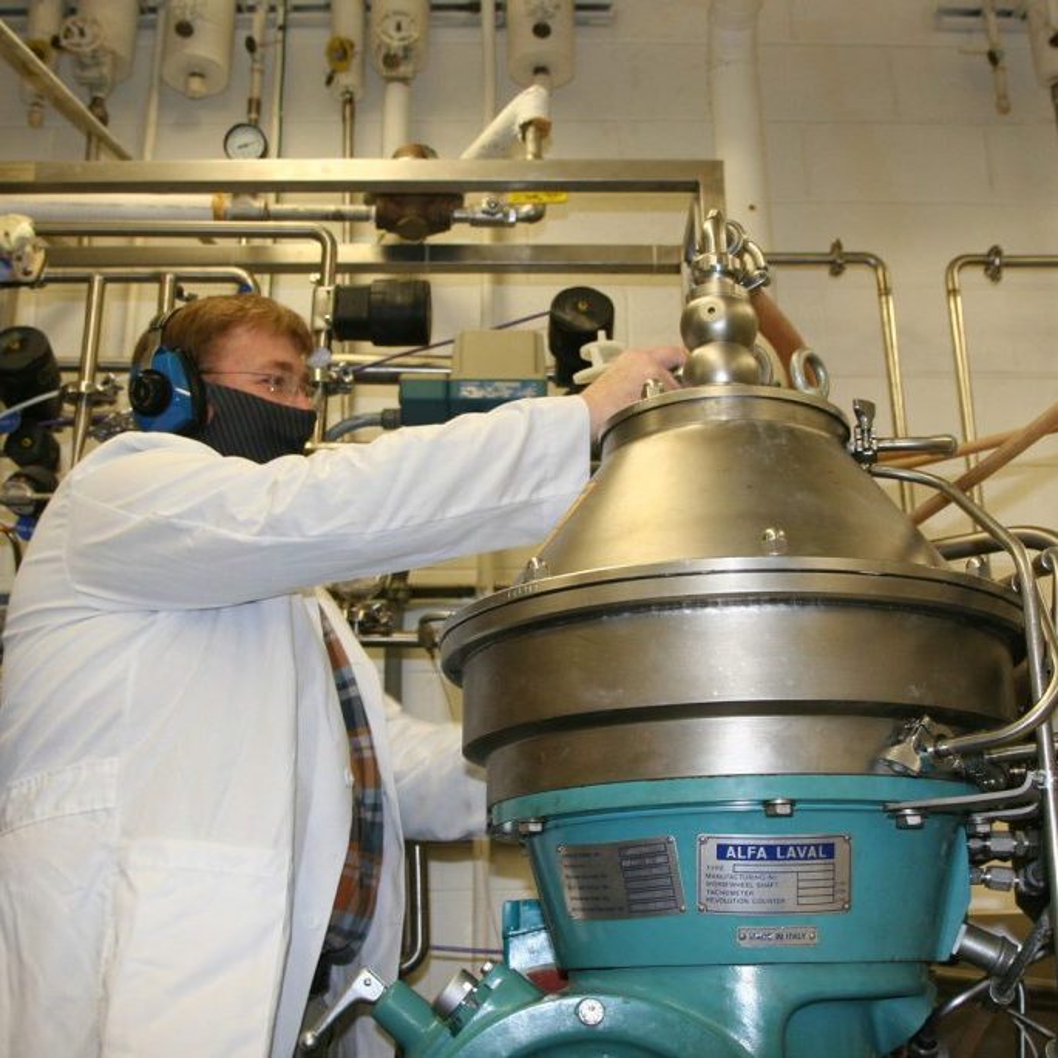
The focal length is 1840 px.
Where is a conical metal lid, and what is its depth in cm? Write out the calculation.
Location: (731, 487)
Edges: (586, 490), (879, 487)
Size in the image = sqrt((879 - 586)**2 + (490 - 487)**2) = 293 px
Actual size ~ 30.4 cm
Distance = focal length * actual size / size in the image = 1840 * 30.4 / 293 = 190.9 cm
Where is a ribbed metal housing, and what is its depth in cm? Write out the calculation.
Location: (725, 612)
Edges: (442, 658), (1003, 589)
Size in the image = sqrt((1003 - 442)**2 + (658 - 589)**2) = 565 px
Actual size ~ 55.5 cm
Distance = focal length * actual size / size in the image = 1840 * 55.5 / 565 = 180.7 cm
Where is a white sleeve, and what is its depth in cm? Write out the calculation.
Location: (315, 508)
Edges: (70, 545), (584, 467)
Size in the image = sqrt((584 - 70)**2 + (545 - 467)**2) = 520 px
Actual size ~ 58.8 cm
Distance = focal length * actual size / size in the image = 1840 * 58.8 / 520 = 208.1 cm
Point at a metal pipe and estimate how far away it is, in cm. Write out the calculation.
Location: (210, 230)
Edges: (40, 224), (337, 243)
Size in the image = sqrt((337 - 40)**2 + (243 - 224)**2) = 298 px
Actual size ~ 51.6 cm
Distance = focal length * actual size / size in the image = 1840 * 51.6 / 298 = 318.6 cm
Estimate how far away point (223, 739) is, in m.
2.128
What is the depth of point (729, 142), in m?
3.381
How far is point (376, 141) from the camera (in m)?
3.625
